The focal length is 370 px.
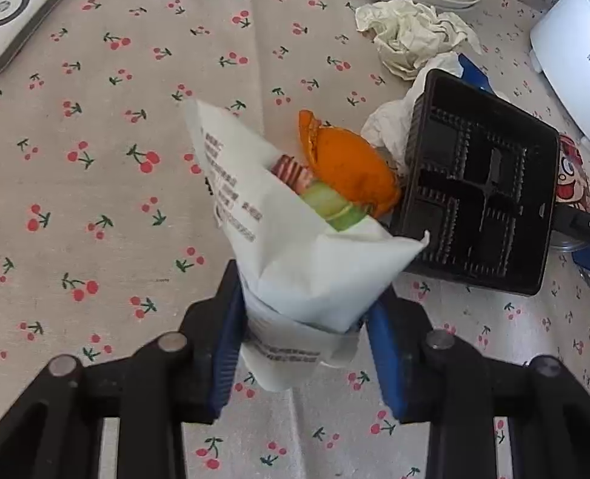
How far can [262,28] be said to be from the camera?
0.746ft

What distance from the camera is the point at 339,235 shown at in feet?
0.301

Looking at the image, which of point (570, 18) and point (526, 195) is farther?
point (570, 18)

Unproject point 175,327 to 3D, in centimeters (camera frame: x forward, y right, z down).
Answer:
(16.5, -5.5, 4.2)

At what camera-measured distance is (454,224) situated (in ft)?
0.618

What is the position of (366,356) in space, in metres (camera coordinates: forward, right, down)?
(0.189, 0.037, 0.063)

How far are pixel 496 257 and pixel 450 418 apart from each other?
16.0 cm

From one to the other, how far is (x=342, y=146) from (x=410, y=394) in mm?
150

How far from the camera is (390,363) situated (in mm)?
80

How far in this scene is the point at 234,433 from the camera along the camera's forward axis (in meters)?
0.159

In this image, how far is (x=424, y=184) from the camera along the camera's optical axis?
18.4 cm

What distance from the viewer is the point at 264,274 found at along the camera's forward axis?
0.092 m

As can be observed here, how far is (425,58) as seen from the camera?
231mm

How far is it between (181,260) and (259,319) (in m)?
0.086

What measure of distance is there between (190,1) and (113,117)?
0.110 metres

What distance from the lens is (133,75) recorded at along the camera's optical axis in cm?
18.8

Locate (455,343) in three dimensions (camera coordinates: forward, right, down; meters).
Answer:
(0.079, 0.037, 0.026)

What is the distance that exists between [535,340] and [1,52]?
390mm

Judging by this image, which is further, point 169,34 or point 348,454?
point 169,34

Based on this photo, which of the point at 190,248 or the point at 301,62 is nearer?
the point at 190,248

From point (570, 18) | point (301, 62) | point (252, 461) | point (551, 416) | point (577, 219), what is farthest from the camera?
point (570, 18)

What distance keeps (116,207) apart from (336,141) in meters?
0.121

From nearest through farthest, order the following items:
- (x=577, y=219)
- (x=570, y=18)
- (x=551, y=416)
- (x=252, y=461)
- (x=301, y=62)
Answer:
1. (x=551, y=416)
2. (x=252, y=461)
3. (x=577, y=219)
4. (x=301, y=62)
5. (x=570, y=18)
